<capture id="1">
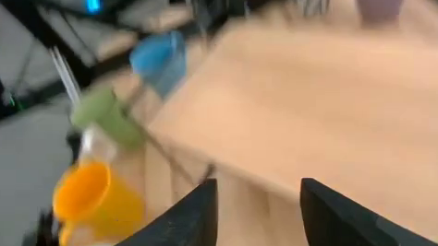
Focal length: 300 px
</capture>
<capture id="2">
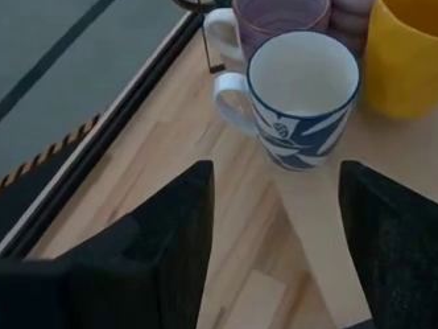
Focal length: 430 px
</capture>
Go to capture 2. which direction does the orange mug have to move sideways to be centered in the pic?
left
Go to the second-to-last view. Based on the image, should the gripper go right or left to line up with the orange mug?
left
